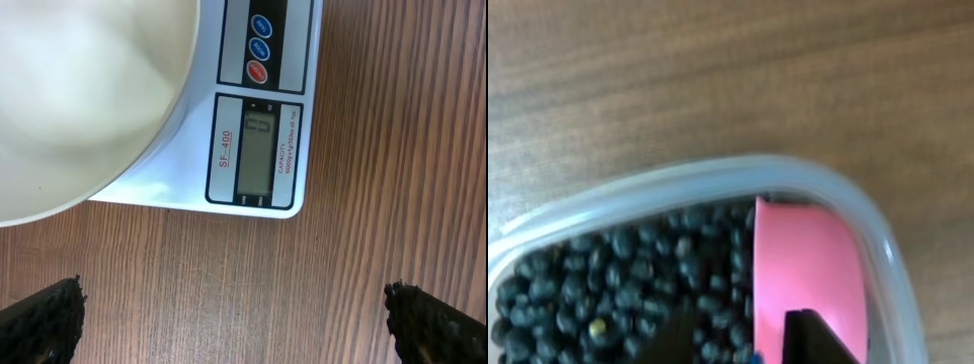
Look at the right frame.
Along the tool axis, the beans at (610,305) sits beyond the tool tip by 2 in.
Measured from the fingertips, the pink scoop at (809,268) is 2 in away.
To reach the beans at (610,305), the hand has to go left.
